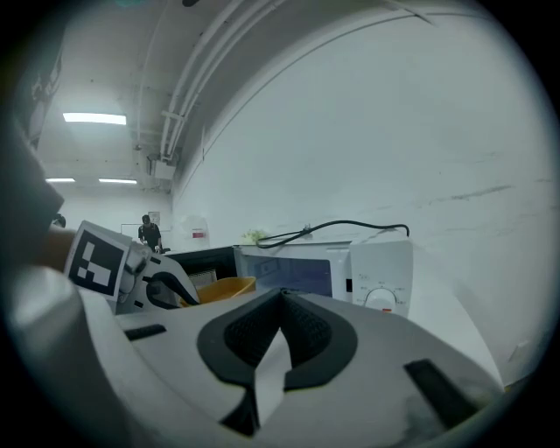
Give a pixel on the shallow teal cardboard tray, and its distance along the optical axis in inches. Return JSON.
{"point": null, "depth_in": null}
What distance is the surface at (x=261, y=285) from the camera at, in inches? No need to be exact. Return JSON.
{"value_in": 19}
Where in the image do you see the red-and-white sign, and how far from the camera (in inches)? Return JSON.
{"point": [200, 234], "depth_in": 60}
